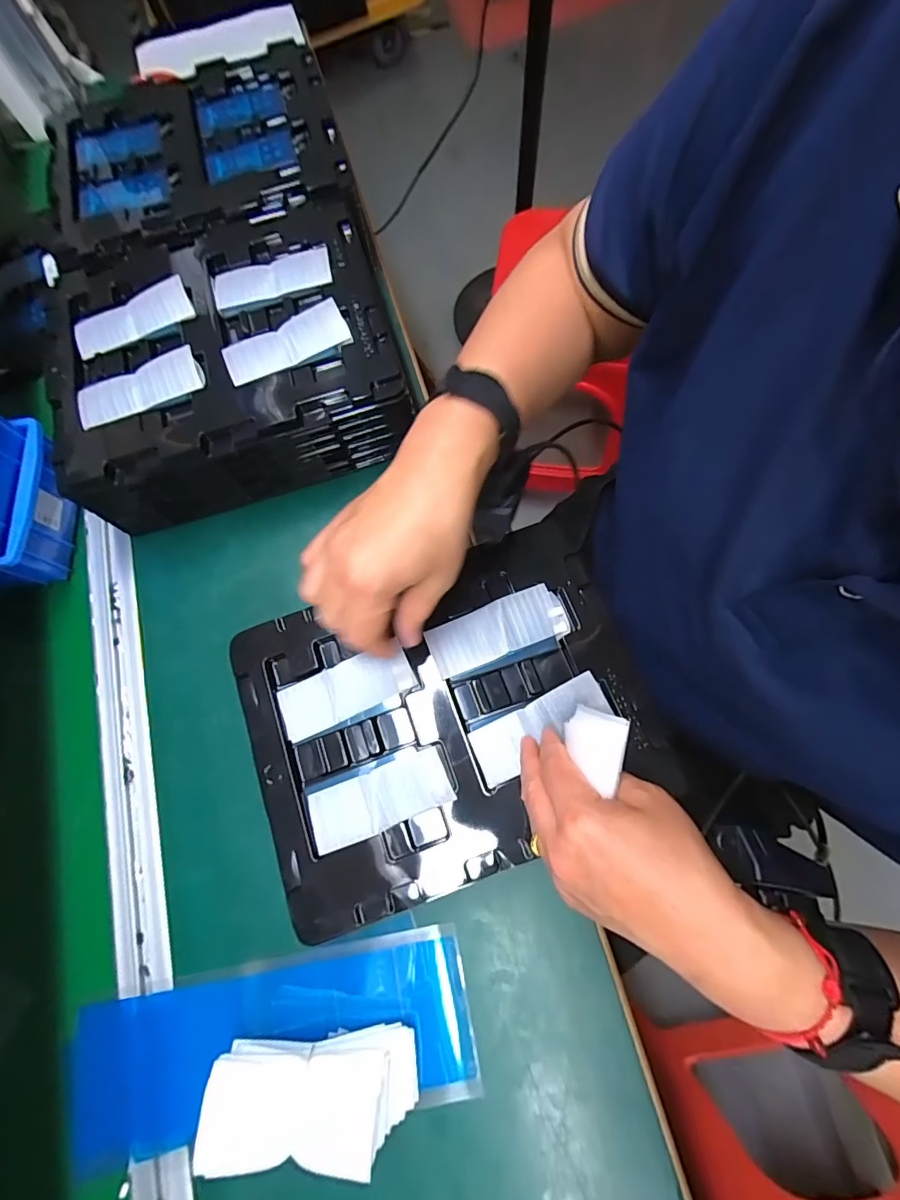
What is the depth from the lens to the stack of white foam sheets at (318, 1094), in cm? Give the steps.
Opposite edges: (202, 1100), (418, 1100)
Physical span parallel to the image plane ≈ 13.2 cm
Span in pixels = 418 − 202 = 216 px
Focal length ≈ 490 px
Distance = focal length × physical span / span in pixels = 490 × 13.2 / 216 = 29.9 cm
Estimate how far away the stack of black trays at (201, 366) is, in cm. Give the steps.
Opposite edges: (53, 419), (399, 320)
Physical span parallel to the image plane ≈ 32.4 cm
Span in pixels = √((399 − 53)² + (419 − 320)²) = 360 px
Distance = focal length × physical span / span in pixels = 490 × 32.4 / 360 = 44.1 cm
